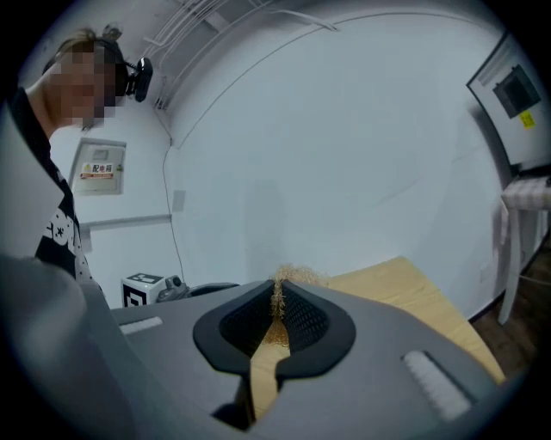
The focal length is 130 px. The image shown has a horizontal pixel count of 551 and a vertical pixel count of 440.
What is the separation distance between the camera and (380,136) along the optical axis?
397 mm

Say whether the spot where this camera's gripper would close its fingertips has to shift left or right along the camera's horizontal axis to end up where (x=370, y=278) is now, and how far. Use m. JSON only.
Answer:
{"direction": "right", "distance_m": 0.348}

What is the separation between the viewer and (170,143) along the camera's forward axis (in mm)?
1083

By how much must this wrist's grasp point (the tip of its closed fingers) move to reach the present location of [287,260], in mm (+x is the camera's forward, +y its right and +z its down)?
(520, 55, 167)

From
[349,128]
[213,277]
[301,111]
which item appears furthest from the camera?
[213,277]

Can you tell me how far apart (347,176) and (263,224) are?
1.481 feet

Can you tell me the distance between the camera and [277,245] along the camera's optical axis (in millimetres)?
642

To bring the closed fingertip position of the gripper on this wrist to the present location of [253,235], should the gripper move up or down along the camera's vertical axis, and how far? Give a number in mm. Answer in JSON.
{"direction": "down", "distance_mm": 52}

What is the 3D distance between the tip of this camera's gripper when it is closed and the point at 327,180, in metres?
0.51

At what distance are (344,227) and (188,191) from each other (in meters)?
1.18

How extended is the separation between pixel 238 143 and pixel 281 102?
34.1 centimetres

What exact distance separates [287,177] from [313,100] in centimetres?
41.4

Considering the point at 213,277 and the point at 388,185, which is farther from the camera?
the point at 213,277

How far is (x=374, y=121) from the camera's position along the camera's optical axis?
0.40 meters

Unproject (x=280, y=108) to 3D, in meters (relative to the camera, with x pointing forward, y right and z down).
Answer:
(0.570, 0.015, -0.577)

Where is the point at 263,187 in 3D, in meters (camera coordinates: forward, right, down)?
(0.651, -0.074, -0.150)

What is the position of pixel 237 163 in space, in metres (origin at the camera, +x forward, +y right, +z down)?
(0.715, -0.238, -0.315)

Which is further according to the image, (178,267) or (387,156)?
(178,267)

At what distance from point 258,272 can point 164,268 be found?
757mm

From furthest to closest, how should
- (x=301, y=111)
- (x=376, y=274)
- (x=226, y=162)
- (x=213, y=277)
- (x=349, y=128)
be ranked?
(x=213, y=277), (x=226, y=162), (x=301, y=111), (x=349, y=128), (x=376, y=274)

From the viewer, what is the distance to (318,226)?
549mm

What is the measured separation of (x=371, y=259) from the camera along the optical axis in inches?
17.98

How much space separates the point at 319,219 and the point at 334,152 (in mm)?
296

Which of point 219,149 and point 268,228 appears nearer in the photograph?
point 268,228

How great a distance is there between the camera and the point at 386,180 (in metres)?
0.41

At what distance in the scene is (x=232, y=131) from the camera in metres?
0.72

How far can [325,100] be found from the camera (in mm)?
471
